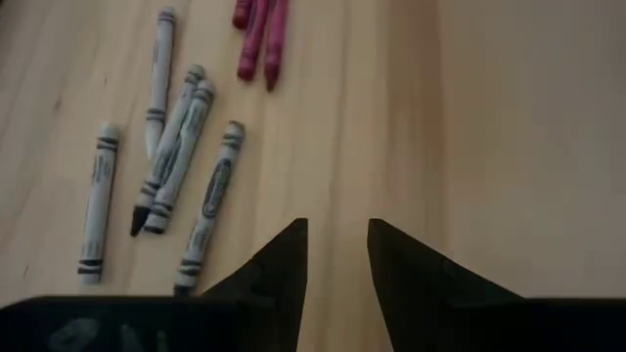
[request] Operator question: how far should I jog the arm left/right and up/down to center on the grey crayons @ column 160, row 155? Round it.
[reply] Left by 8 centimeters and up by 1 centimeter.
[request] How far away along the pointing direction is the grey crayons @ column 160, row 155 from the gripper fingertips? Round it.
[reply] 5 centimeters.
